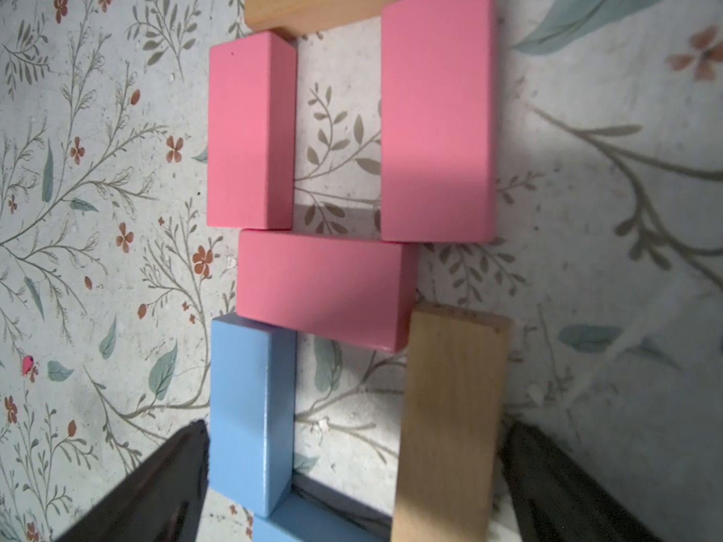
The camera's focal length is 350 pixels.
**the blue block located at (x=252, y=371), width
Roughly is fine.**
Around 3 cm

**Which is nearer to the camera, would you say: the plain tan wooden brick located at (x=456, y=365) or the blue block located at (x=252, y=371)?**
The plain tan wooden brick

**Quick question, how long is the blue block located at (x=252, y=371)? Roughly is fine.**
Around 6 cm

